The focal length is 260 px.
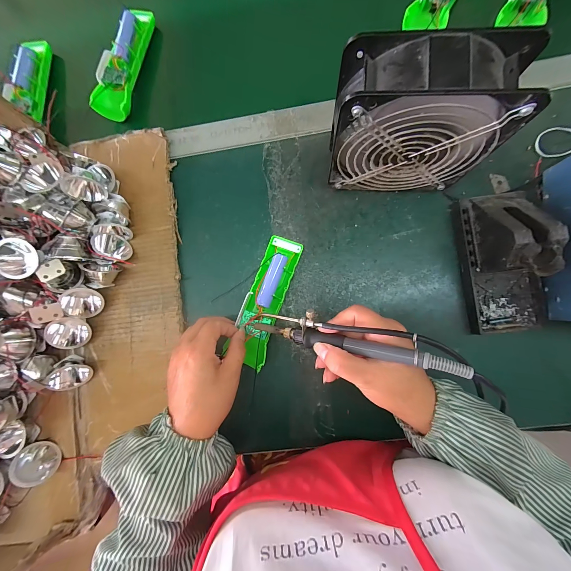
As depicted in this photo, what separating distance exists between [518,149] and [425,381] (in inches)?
12.63

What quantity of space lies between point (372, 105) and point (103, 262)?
0.34 meters

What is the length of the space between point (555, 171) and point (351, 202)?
22.7cm

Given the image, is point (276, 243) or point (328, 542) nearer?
point (328, 542)

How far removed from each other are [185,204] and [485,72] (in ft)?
1.08

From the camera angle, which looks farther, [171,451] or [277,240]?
[277,240]

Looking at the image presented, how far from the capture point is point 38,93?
0.38 meters

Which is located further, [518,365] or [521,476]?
[518,365]

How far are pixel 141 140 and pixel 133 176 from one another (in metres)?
0.05

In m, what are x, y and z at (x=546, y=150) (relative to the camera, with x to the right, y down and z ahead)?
(0.317, -0.164, 0.312)

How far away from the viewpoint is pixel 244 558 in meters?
0.18

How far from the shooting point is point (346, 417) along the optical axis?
312 mm

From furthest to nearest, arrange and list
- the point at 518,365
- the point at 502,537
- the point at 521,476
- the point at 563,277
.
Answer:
1. the point at 518,365
2. the point at 563,277
3. the point at 521,476
4. the point at 502,537

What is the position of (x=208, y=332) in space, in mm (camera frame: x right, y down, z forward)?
(-77, 47, 258)

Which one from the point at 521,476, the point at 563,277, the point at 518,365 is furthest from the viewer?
the point at 518,365

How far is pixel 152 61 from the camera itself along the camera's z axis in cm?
39.5

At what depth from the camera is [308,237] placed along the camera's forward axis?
1.093 feet

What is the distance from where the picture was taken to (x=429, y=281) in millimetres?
317

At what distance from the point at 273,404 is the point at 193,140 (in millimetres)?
369

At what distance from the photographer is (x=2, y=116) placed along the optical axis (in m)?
0.31

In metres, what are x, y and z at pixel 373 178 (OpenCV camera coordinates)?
(0.102, -0.123, 0.296)

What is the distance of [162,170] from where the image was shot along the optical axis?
34.5 cm

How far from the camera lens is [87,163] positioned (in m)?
0.34
